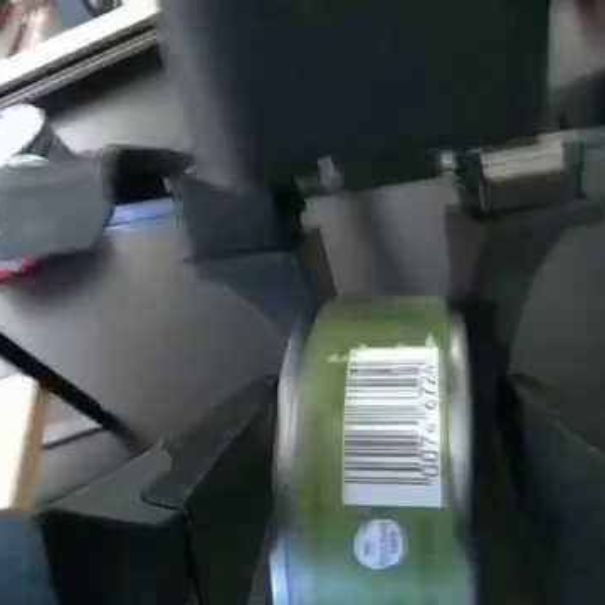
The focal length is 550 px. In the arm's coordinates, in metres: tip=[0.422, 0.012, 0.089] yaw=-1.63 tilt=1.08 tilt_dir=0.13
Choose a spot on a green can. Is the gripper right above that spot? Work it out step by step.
Green can: pixel (378, 439)
Going straight down, the gripper lands at: (398, 403)
Offset right in the image: about 0.000 m
Offset up in the image: about -0.013 m
Image right, in the arm's axes = (cos(yaw), sin(yaw)) = (cos(-1.63), sin(-1.63)) = (-0.059, -0.998)
Image up, in the arm's axes = (-sin(yaw), cos(yaw)) = (0.998, -0.059)
Move = offset right * image right + offset up * image up = 0.000 * (-0.059, -0.998) + (-0.013) * (0.998, -0.059) = (-0.013, 0.001) m
Goal = tip + move = (0.422, 0.012) + (-0.013, 0.001) = (0.409, 0.013) m
Distance to move = sqrt((-0.013)^2 + 0.001^2) = 0.013 m
Lined up (within 0.02 m)? 0.013 < 0.02, so yes
